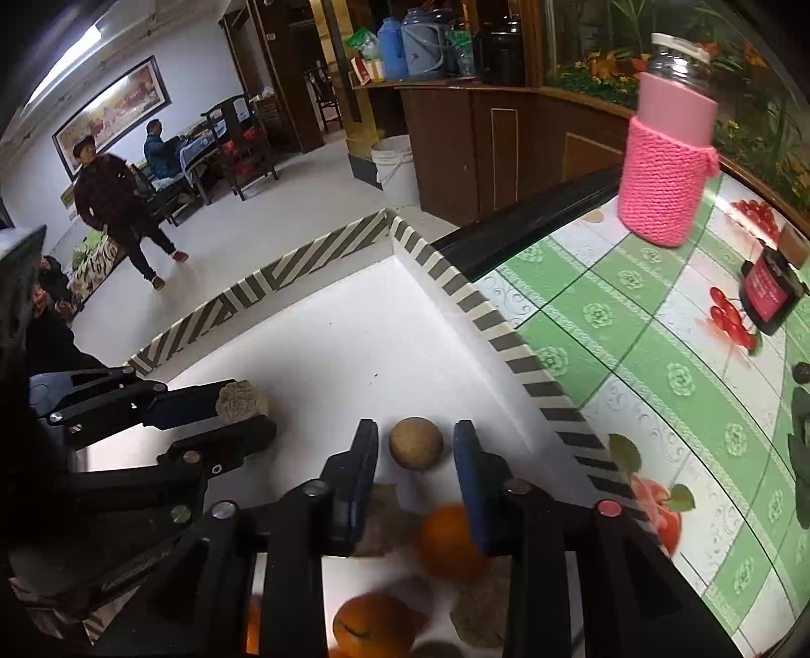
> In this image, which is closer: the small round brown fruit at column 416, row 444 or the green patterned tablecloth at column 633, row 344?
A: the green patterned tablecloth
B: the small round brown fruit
B: the small round brown fruit
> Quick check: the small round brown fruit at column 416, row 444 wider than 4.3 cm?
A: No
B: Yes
A: No
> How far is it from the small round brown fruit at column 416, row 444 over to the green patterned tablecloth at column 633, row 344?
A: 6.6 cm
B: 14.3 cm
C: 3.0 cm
B: 14.3 cm
